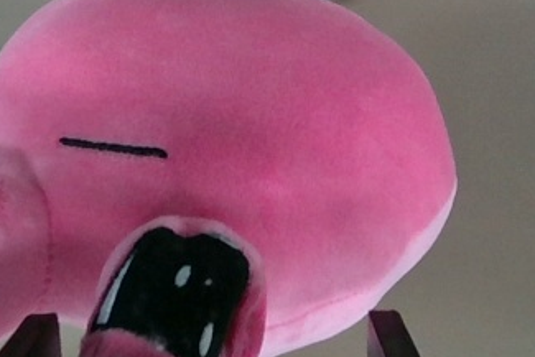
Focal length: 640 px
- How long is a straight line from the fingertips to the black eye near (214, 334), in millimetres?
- 1 millimetre.
